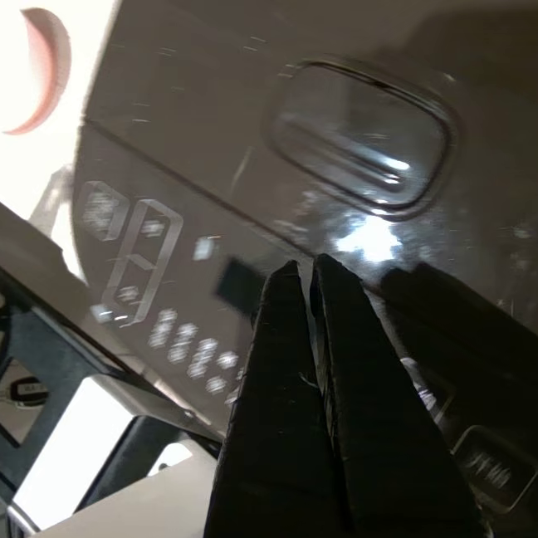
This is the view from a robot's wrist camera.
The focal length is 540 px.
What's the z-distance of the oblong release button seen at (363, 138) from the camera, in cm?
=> 17.0 centimeters or so.
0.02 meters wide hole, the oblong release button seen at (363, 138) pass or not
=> no
